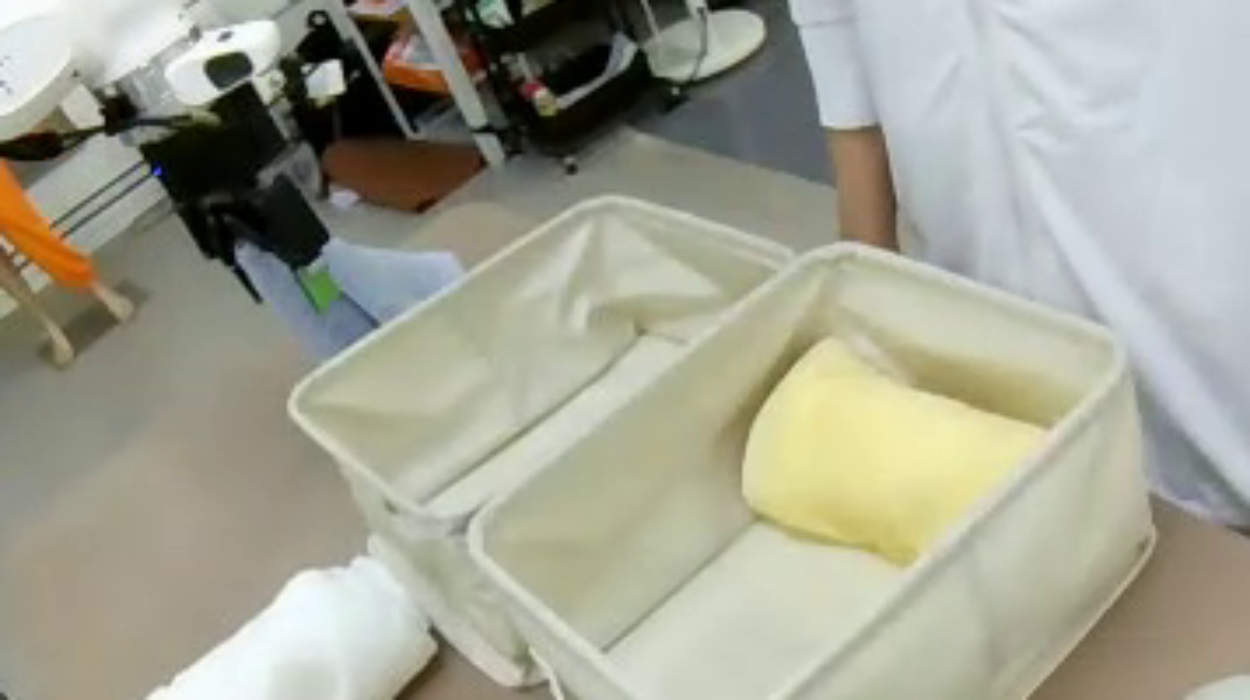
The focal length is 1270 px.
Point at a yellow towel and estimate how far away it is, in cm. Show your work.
Pixel: (870, 460)
Endpoints: (849, 543), (916, 389)
Span in pixels = sqrt((916 - 849)^2 + (543 - 389)^2) = 168 px
Actual span ≈ 9.1 cm
Distance from the camera = focal length * actual span / span in pixels = 1270 * 9.1 / 168 = 68.8 cm
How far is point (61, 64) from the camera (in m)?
0.731
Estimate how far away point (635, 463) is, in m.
0.683
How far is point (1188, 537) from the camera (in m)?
0.617
